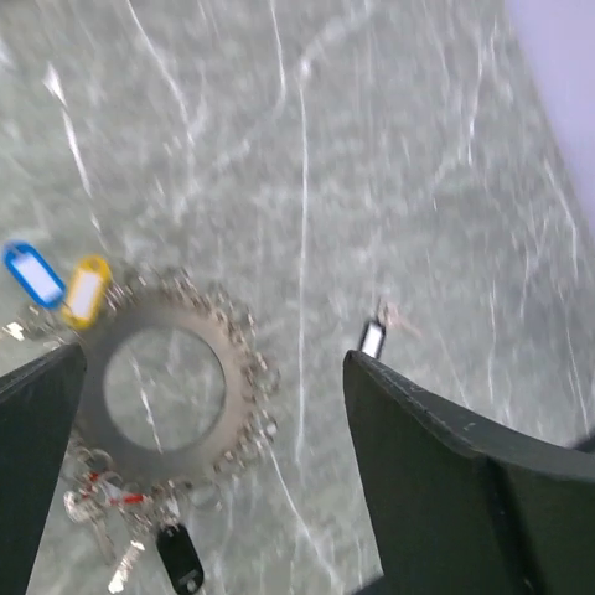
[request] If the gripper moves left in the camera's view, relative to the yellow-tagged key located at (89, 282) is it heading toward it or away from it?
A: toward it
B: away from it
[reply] A
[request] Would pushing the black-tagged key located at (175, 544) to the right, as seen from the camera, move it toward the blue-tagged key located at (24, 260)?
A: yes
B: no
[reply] B
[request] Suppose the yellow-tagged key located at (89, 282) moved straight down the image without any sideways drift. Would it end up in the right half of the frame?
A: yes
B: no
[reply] B
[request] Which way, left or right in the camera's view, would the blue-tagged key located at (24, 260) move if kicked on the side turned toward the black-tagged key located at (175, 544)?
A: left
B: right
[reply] A
